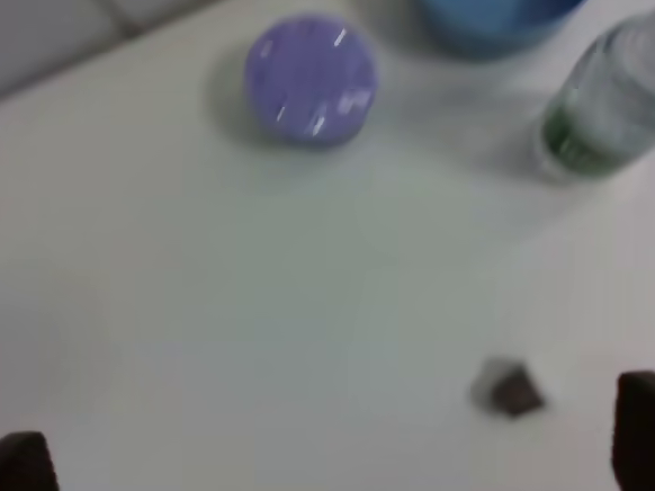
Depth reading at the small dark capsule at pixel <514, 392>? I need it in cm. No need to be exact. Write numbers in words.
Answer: Thirty-eight centimetres.
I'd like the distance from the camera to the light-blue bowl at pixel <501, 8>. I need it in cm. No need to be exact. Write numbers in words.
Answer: Forty-three centimetres.
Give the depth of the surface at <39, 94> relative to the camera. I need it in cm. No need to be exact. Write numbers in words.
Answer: Forty-five centimetres.
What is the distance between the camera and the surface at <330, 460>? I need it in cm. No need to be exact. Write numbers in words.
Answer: Forty centimetres.
